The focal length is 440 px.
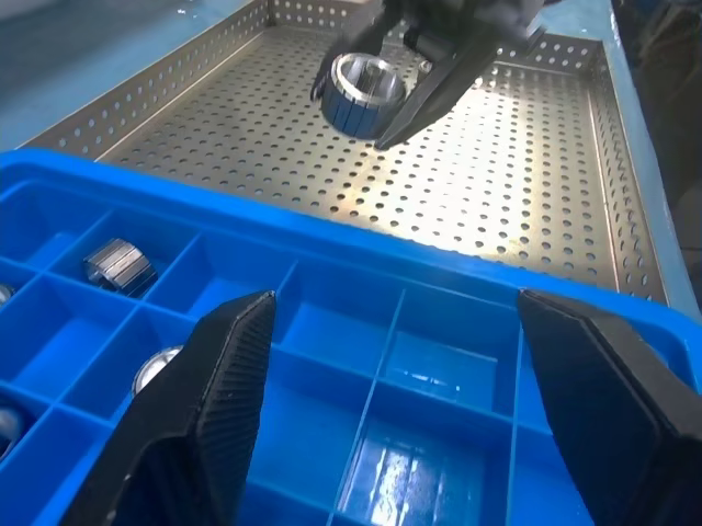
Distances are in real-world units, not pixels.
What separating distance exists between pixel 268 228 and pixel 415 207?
0.141m

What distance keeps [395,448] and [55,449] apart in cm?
13.6

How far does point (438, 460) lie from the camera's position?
0.182 metres

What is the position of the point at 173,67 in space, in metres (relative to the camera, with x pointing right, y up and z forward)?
(-0.172, 0.202, 0.421)

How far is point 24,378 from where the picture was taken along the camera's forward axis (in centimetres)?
20.2

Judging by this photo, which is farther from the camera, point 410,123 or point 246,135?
point 246,135

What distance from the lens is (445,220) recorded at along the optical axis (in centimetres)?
30.6

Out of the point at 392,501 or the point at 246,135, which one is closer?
the point at 392,501

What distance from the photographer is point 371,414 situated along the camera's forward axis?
19.2cm

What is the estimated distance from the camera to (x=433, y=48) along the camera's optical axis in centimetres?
22.0

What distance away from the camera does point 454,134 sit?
0.388 metres

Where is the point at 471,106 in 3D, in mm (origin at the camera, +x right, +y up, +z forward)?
(125, 164, 426)

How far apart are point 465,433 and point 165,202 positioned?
0.599 ft

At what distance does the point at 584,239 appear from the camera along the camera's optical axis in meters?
0.297

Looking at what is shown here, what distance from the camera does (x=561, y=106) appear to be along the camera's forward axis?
434 mm

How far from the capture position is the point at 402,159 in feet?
1.170

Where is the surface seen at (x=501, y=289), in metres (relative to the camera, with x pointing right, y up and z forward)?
(0.068, -0.009, 0.187)

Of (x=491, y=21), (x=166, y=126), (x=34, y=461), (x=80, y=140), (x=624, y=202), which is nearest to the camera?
(x=34, y=461)

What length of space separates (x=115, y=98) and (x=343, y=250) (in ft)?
0.944

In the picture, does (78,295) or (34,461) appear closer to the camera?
(34,461)

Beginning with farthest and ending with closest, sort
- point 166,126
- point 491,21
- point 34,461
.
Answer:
point 166,126 > point 491,21 > point 34,461

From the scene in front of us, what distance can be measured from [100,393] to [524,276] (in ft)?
0.628

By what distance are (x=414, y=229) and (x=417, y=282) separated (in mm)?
110
